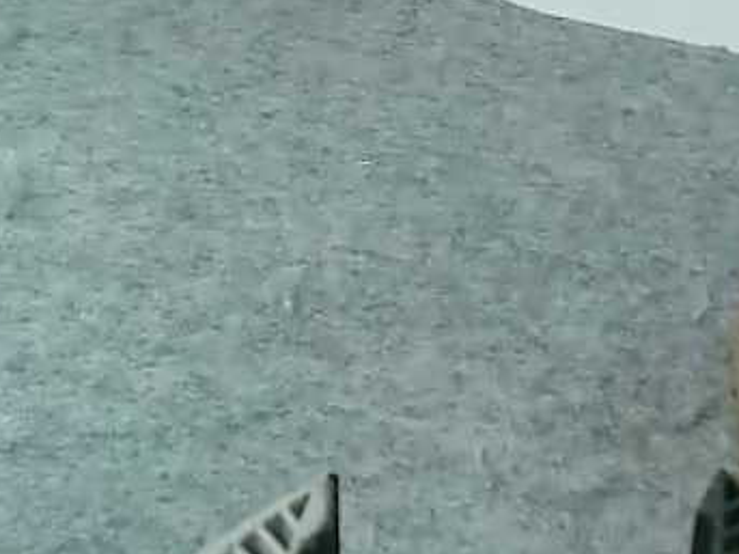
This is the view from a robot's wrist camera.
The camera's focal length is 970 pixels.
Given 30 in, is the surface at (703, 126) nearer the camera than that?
yes
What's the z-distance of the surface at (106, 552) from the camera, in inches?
From where the picture was taken, the surface at (106, 552) is about 8.4 in away.
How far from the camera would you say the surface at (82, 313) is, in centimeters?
The camera is separated from the surface at (82, 313) by 25.8 cm.
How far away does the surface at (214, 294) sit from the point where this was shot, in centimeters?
The surface at (214, 294) lies at roughly 26.3 cm from the camera.
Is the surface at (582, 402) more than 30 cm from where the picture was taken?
no
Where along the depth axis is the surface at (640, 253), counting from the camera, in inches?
The distance from the camera to the surface at (640, 253) is 10.9 in.
